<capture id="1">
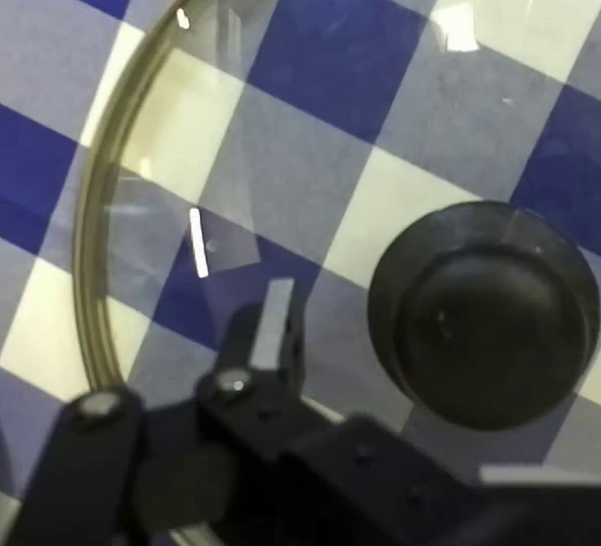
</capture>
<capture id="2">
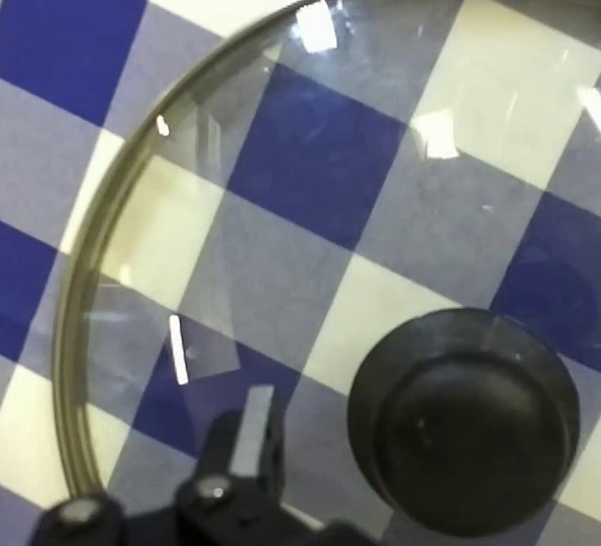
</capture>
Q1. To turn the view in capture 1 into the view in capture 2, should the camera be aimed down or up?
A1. up

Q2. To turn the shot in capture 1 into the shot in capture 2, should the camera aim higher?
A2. yes

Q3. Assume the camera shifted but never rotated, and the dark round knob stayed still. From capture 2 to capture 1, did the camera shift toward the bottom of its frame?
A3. yes

